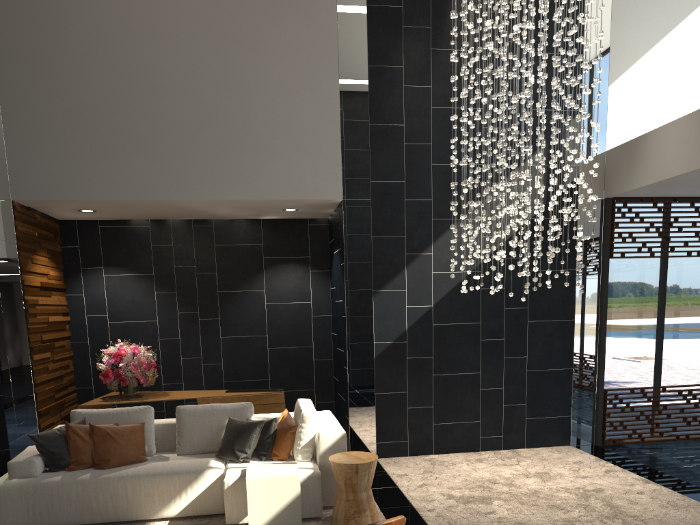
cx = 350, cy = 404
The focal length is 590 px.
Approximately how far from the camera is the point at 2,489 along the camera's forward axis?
15.0 ft

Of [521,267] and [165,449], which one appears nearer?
[165,449]

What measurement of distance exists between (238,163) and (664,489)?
5.09 meters

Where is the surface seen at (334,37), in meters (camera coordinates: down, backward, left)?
(-3.65, -5.86, 0.15)

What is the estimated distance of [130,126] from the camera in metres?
5.71

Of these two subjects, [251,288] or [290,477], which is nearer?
[290,477]

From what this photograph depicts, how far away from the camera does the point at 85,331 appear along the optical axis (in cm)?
716

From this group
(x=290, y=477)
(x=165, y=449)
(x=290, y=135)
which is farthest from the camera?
(x=290, y=135)

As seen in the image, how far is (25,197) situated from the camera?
5666mm

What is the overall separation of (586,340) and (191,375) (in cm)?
478

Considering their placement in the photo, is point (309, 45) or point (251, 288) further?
point (251, 288)

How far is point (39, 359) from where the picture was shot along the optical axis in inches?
241

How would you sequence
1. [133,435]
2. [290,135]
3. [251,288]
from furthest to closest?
1. [251,288]
2. [290,135]
3. [133,435]

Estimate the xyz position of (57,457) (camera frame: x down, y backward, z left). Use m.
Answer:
(0.44, -4.85, 2.41)

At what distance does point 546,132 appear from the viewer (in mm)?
6328

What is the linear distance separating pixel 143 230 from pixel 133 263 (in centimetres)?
42

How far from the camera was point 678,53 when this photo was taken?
252 inches

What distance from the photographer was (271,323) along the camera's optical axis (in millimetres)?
7479

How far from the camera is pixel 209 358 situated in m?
7.43

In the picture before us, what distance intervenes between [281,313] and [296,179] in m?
1.88

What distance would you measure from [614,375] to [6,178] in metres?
6.75

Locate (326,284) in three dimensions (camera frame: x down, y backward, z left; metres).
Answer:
(-1.53, -7.50, 0.30)

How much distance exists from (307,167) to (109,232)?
2.67m
